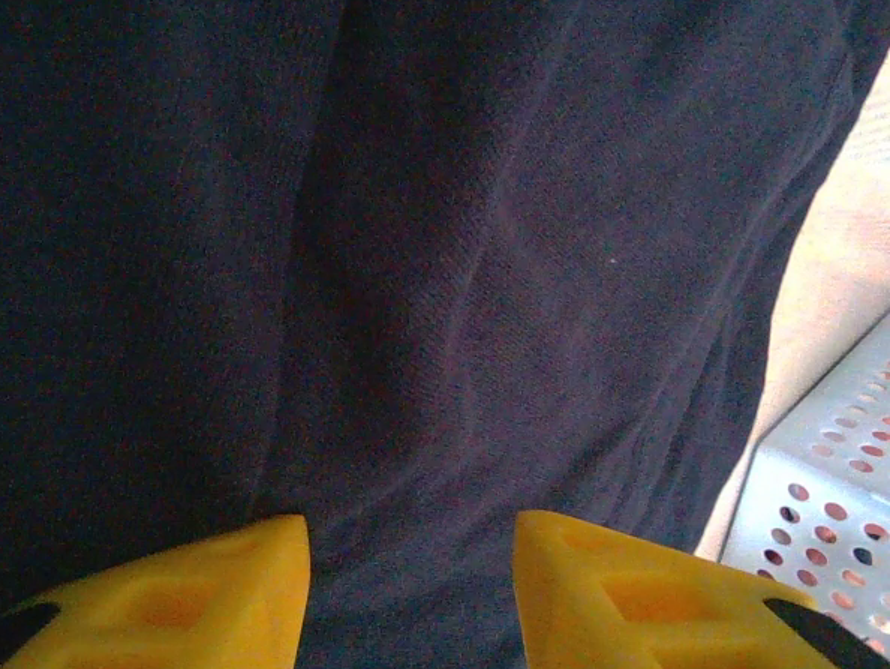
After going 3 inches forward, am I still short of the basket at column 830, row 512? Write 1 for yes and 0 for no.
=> 1
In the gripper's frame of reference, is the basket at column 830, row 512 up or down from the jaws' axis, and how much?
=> down by 4.7 inches
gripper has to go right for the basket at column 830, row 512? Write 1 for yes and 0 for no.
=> 1
